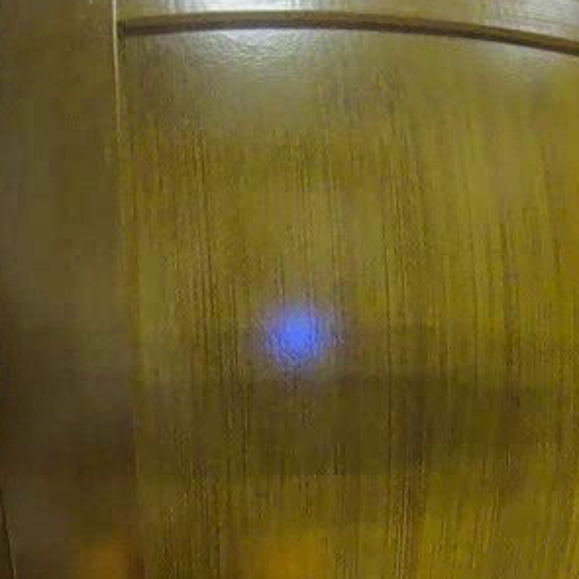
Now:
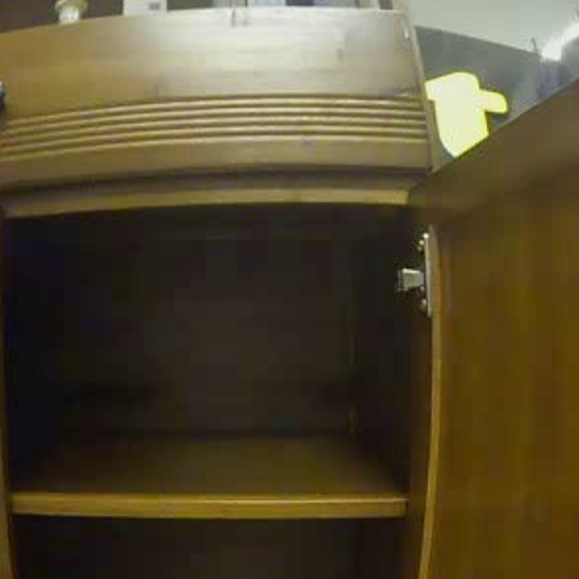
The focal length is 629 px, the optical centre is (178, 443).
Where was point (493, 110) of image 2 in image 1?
out of view
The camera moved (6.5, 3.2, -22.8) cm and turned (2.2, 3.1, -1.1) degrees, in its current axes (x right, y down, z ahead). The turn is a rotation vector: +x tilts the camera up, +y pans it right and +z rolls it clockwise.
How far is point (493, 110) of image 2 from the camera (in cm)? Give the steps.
In image 1: out of view, so can't triangulate
Depth ≈ 103.3 cm
